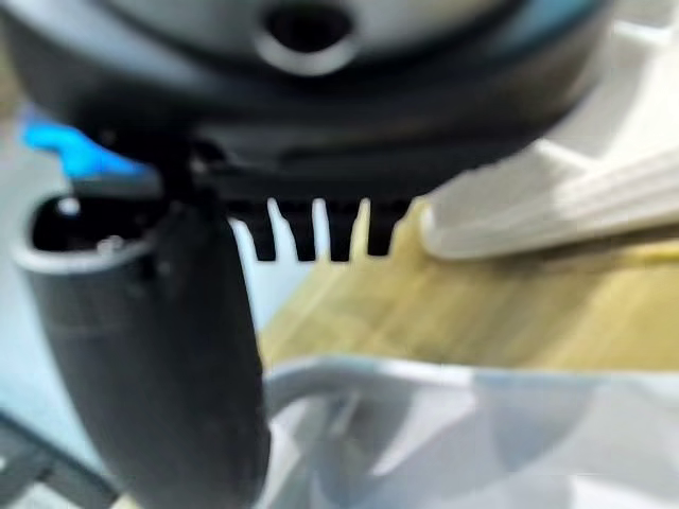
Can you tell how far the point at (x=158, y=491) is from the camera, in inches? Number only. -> 2.5
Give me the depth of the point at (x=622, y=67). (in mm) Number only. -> 126
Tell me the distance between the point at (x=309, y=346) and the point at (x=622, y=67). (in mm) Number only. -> 211
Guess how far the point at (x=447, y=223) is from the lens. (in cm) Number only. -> 18.8
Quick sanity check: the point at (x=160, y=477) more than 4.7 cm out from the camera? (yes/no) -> yes
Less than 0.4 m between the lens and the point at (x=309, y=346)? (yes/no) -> yes
